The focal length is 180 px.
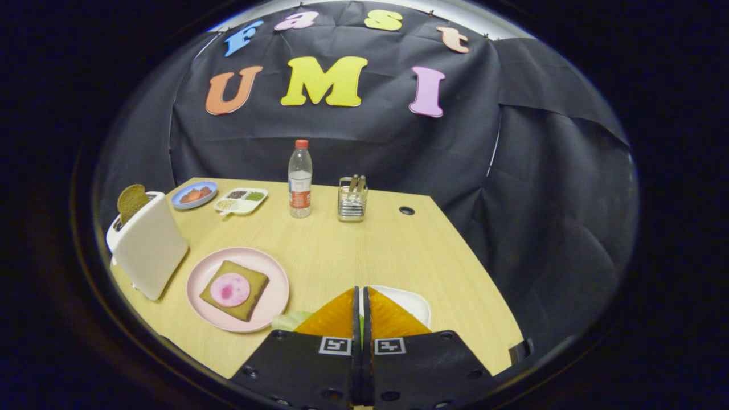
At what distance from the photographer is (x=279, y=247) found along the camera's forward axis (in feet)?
1.206

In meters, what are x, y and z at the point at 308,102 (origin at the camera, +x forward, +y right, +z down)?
(0.628, -0.264, -0.531)

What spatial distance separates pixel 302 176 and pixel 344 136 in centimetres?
40.3

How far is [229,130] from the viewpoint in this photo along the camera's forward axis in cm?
58.3

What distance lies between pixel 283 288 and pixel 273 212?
1.013ft

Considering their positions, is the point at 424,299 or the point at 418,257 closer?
the point at 424,299

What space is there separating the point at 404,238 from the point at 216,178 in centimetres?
93.7

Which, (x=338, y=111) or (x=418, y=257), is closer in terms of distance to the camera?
(x=418, y=257)

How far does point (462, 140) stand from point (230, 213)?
100.6cm

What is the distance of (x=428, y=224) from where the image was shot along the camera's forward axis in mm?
552

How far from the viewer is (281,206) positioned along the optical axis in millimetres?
529

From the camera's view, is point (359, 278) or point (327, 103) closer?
point (359, 278)

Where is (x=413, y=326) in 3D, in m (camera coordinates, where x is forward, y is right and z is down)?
(0.083, 0.025, 0.078)

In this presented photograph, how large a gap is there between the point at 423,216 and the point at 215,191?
2.458ft

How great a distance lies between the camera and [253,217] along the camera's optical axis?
44.5cm

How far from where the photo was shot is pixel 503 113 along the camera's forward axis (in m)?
0.611

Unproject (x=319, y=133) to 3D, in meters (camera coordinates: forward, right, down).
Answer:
(0.708, -0.215, -0.375)

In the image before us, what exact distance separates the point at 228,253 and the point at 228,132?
71.1 cm

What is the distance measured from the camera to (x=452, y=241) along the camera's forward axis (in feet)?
1.577

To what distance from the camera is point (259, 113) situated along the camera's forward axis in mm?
594

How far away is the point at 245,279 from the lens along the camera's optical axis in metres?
0.240

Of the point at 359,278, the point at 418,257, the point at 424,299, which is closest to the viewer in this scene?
the point at 424,299

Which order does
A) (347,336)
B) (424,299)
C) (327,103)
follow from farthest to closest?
1. (327,103)
2. (424,299)
3. (347,336)
